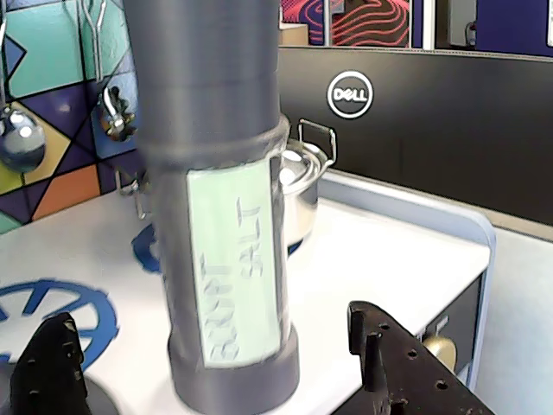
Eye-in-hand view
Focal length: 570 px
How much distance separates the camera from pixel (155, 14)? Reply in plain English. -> From the viewpoint of this photo, pixel (155, 14) is 13.1 centimeters away.
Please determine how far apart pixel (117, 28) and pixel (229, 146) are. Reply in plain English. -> The straight-line distance between pixel (117, 28) and pixel (229, 146) is 23.6 centimeters.
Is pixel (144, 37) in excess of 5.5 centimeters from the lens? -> yep
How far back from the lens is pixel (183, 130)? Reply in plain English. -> Pixel (183, 130) is at a depth of 14.2 centimeters.
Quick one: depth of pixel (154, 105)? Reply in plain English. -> The distance from the camera to pixel (154, 105) is 14.2 centimeters.
